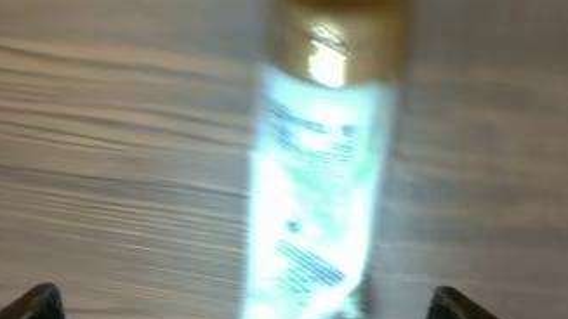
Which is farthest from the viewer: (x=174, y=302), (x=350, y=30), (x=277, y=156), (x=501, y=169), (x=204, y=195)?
(x=174, y=302)

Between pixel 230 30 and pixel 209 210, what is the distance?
3.82 inches

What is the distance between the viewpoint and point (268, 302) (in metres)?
0.269

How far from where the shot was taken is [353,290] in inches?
9.94

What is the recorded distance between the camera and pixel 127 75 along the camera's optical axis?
25.2 cm

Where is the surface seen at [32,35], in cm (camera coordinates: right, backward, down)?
(-11.6, -24.8, -5.7)

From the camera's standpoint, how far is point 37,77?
0.852 ft

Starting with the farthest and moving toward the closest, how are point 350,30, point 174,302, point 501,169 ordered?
point 174,302 → point 501,169 → point 350,30

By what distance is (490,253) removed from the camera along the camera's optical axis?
27.4 centimetres

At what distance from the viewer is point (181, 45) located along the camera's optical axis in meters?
0.241

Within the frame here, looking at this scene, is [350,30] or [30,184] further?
[30,184]

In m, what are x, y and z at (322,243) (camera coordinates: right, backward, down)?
(0.015, -0.239, 0.034)

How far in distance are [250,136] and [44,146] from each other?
110 mm

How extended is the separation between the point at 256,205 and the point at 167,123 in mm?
57

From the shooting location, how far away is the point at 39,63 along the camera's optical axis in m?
0.255

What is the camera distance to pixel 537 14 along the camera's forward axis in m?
0.214

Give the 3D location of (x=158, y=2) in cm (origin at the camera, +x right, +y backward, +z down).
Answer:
(-5.3, -23.1, -6.7)

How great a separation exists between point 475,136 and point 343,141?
0.231 feet

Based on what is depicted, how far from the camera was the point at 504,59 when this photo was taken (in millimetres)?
225

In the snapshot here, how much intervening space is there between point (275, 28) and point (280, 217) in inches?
3.35

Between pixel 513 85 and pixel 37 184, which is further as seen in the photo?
pixel 37 184

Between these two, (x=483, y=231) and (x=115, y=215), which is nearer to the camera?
(x=483, y=231)

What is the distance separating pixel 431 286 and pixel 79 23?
0.211 metres
